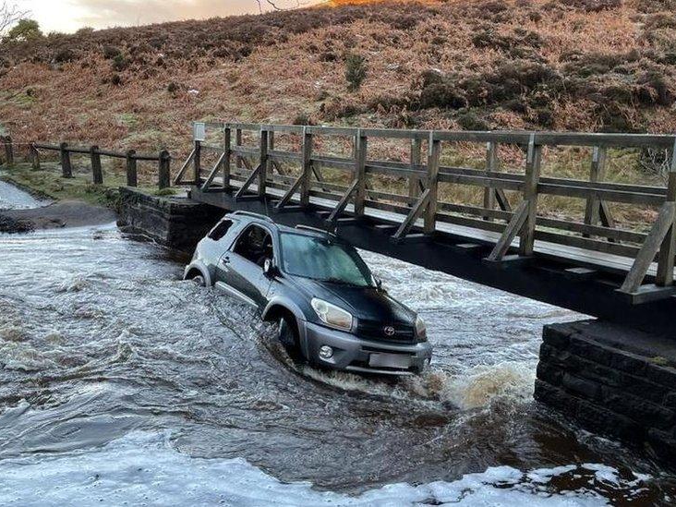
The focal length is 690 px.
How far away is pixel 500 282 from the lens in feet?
26.0

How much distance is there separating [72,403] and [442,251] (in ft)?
15.4

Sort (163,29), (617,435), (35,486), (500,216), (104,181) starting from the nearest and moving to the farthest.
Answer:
(35,486)
(617,435)
(500,216)
(104,181)
(163,29)

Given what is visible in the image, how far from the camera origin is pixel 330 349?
279 inches

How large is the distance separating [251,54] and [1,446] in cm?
3486

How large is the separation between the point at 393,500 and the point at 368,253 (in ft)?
36.3

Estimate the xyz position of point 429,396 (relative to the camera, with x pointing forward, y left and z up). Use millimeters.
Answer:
(7289, -961, -1503)

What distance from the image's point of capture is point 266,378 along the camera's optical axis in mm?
7187

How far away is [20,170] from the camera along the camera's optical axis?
24891 millimetres

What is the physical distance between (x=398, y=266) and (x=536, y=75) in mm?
15407

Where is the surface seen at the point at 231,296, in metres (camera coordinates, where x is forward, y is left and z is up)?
(8.80, 1.38, -0.56)

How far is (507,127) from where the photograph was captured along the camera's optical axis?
915 inches

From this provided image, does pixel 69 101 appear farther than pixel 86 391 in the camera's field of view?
Yes

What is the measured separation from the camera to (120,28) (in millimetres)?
49085

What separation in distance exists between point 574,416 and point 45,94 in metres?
36.5

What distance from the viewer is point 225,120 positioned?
28.2 m

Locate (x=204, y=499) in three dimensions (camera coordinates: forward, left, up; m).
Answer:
(4.78, 0.94, -1.73)

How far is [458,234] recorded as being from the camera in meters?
8.71

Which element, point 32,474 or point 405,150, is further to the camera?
point 405,150

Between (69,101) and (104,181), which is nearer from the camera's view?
(104,181)

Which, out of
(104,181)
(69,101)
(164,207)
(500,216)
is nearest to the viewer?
(500,216)

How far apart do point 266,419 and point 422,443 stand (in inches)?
55.5

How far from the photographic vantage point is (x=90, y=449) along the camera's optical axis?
5.36 metres
